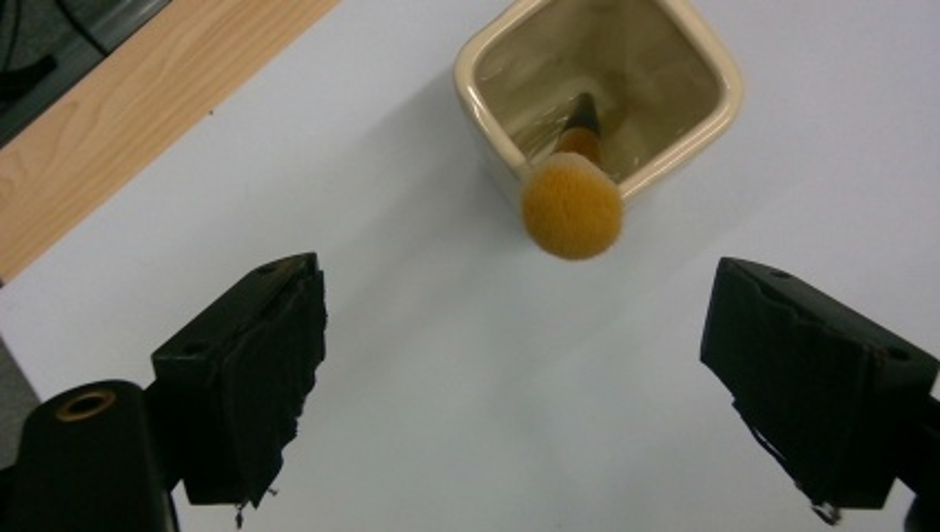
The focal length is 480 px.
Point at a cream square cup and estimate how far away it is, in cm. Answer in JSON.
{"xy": [635, 52], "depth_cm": 19.9}
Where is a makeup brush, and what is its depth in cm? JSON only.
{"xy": [573, 205], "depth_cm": 11.3}
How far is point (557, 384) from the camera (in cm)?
26.2
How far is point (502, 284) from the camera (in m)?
0.27
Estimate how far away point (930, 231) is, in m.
0.24
